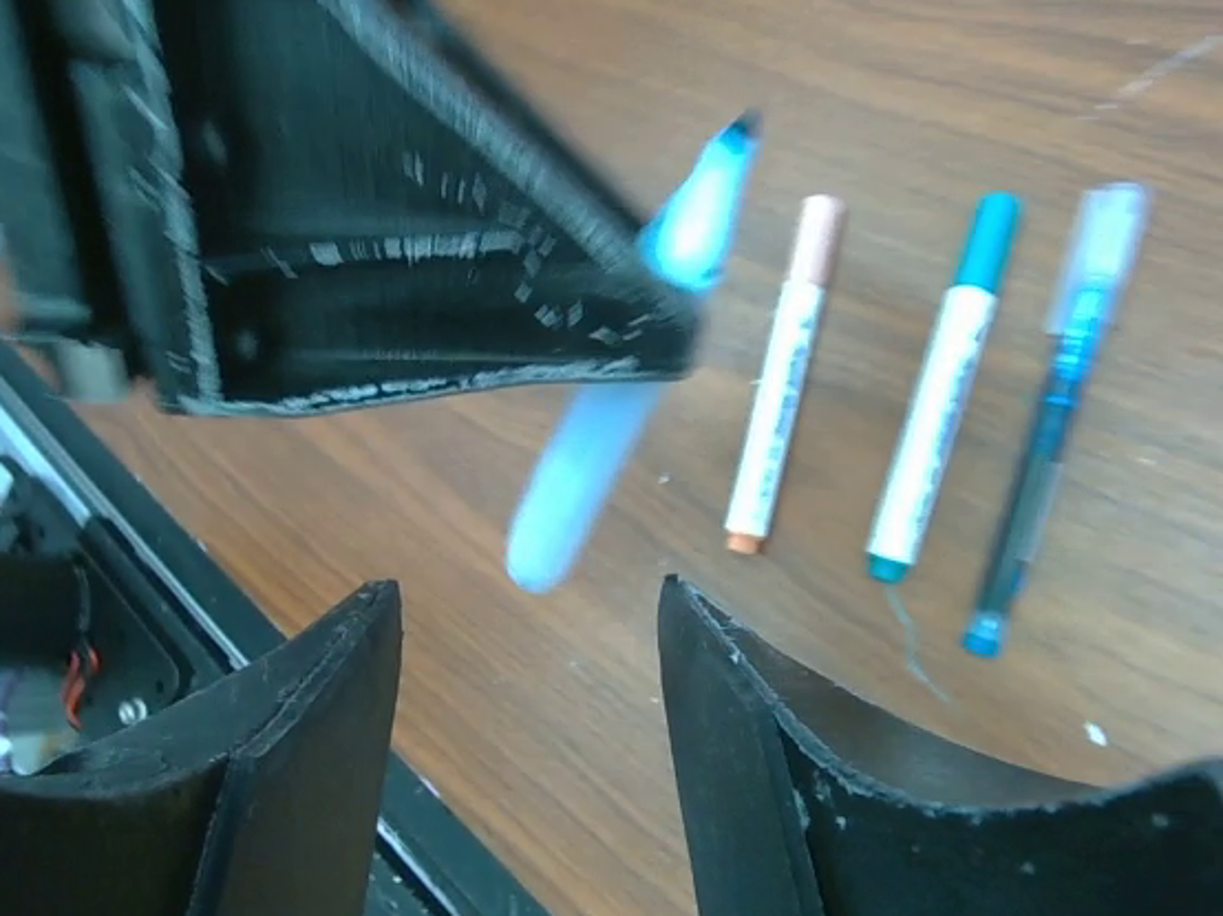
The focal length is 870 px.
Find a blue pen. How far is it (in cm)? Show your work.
Location: (1113, 217)
Opposite edges: (968, 649), (1123, 184)
Apparent size = √((1123 - 968)² + (649 - 184)²) = 490 px
Physical size ≈ 14.1 cm
Depth = focal length · physical size / apparent size = 870 · 14.1 / 490 = 25.0 cm
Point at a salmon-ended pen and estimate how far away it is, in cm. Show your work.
Location: (822, 215)
Opposite edges: (740, 553), (826, 195)
Apparent size = √((826 - 740)² + (553 - 195)²) = 368 px
Physical size ≈ 12.3 cm
Depth = focal length · physical size / apparent size = 870 · 12.3 / 368 = 29.1 cm
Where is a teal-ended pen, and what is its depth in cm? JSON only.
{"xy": [685, 243], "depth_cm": 13.9}
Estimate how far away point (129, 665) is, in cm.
43.4
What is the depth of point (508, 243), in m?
0.13
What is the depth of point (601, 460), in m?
0.16
